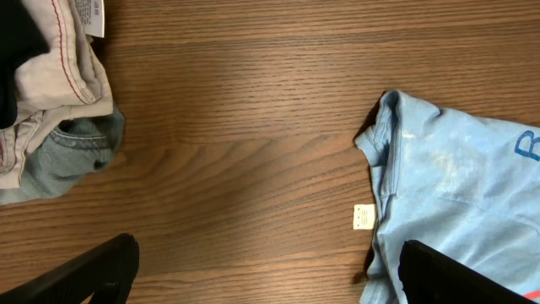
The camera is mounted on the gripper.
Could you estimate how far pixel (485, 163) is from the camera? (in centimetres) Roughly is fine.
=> 28 centimetres
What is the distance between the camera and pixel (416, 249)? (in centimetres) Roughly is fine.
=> 9 centimetres
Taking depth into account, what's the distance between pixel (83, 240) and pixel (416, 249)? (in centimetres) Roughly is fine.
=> 28 centimetres
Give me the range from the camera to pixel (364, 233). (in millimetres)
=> 285 millimetres
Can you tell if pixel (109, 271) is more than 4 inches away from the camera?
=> nope
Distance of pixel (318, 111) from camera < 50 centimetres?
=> yep
